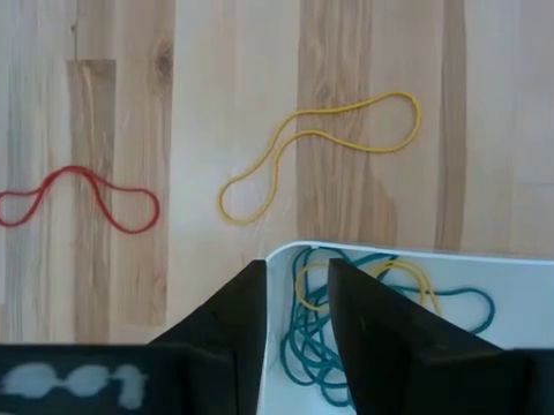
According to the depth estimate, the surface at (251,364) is 2.8 inches from the camera.
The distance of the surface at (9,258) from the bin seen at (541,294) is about 14.5 inches.
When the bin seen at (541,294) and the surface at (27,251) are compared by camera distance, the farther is the surface at (27,251).
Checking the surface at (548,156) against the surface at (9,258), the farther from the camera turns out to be the surface at (9,258).
